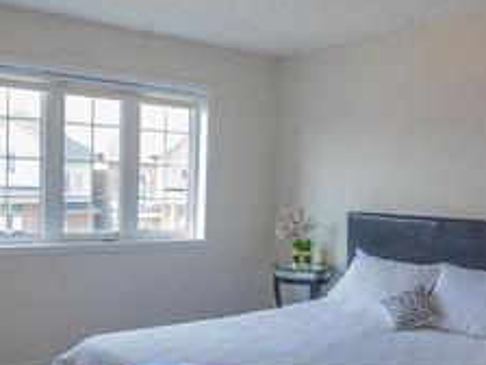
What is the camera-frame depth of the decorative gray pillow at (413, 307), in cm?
300.8
